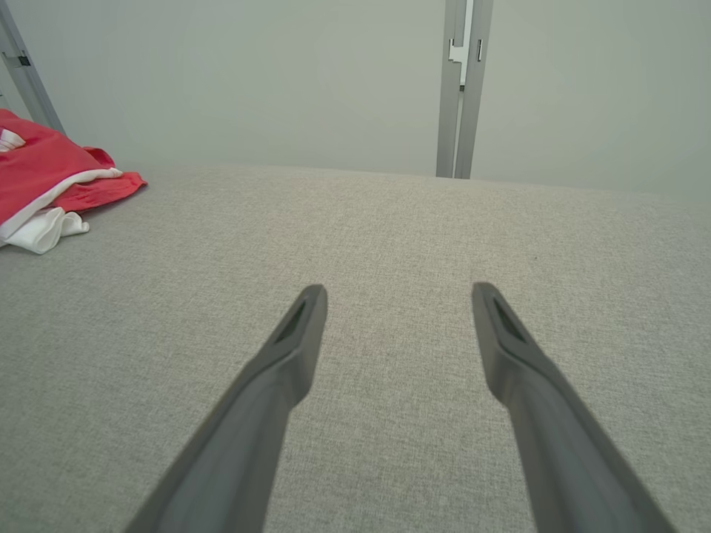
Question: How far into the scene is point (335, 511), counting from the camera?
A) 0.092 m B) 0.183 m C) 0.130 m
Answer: B

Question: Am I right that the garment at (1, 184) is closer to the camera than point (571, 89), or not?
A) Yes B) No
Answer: A

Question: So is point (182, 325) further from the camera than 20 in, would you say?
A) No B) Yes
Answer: A

